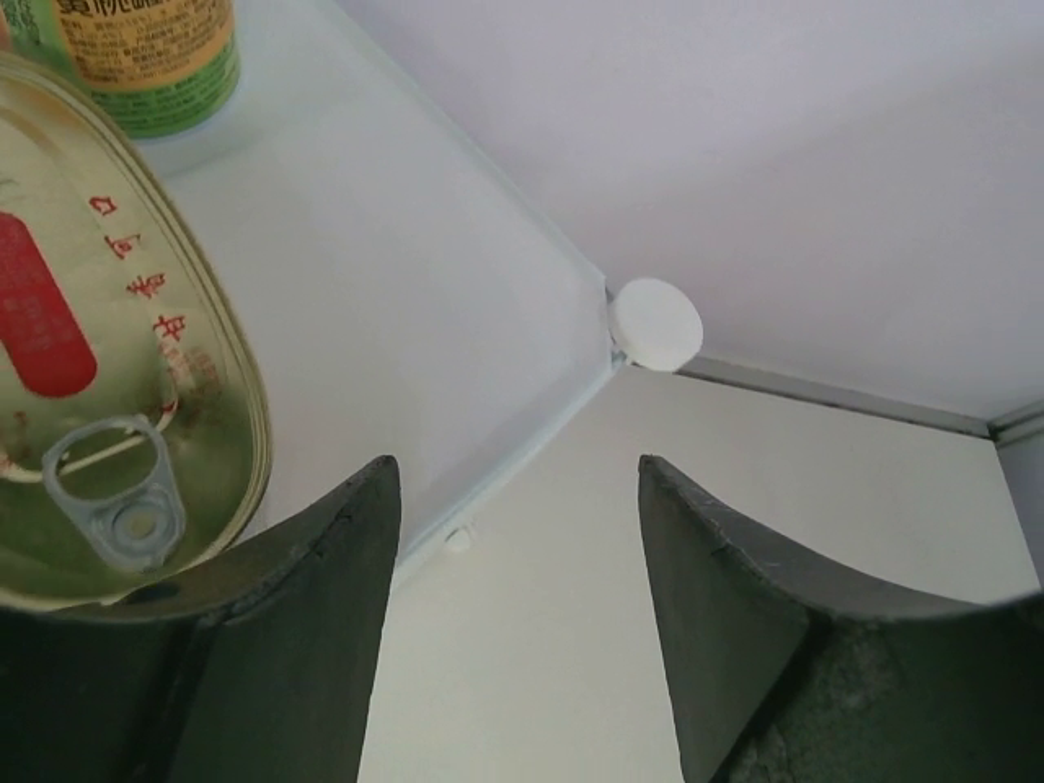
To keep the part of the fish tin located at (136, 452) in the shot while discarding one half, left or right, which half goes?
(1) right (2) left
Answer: (1) right
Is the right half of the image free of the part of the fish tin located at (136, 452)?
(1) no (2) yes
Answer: (2) yes
